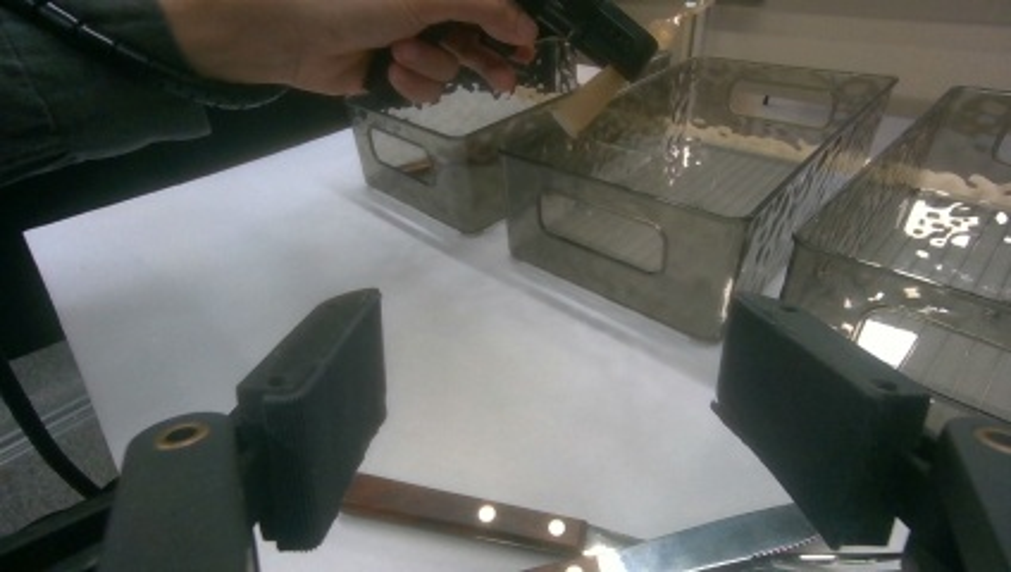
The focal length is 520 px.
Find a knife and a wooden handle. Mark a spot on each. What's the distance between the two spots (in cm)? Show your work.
Knife: at (766, 530), depth: about 18.5 cm
Wooden handle: at (385, 499), depth: about 20.6 cm
Difference in the image plane: about 14.2 cm
Depth difference = 20.6 - 18.5 = 2.1 cm
Straight-line distance = sqrt(difference in the image plane^2 + depth difference^2) = sqrt(14.2^2 + 2.1^2) = 14.4 cm
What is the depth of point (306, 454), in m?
0.066
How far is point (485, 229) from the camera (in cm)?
38.6
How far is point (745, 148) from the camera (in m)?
0.463
